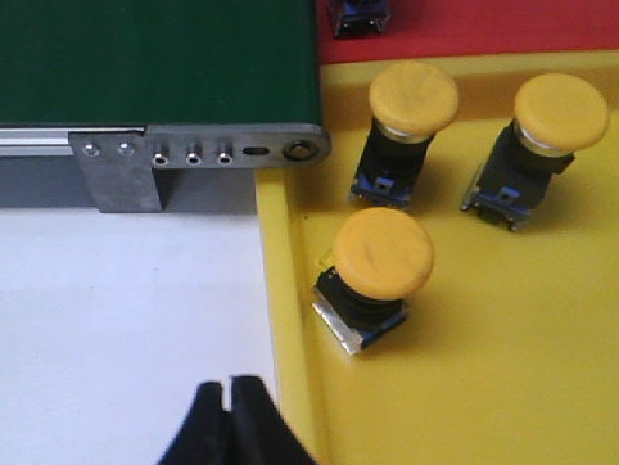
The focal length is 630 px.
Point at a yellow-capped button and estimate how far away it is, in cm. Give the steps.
Location: (384, 251)
Edge pixels: (339, 231), (428, 276)
Span in pixels = sqrt((428 - 339)**2 + (276 - 231)**2) = 100 px
Actual span ~ 3.7 cm
Distance from the camera = focal length * actual span / span in pixels = 630 * 3.7 / 100 = 23.3 cm
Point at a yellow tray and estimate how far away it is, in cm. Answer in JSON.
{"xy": [480, 430], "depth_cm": 28.2}
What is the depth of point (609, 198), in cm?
33.0
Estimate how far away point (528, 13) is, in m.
0.382
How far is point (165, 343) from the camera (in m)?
0.305
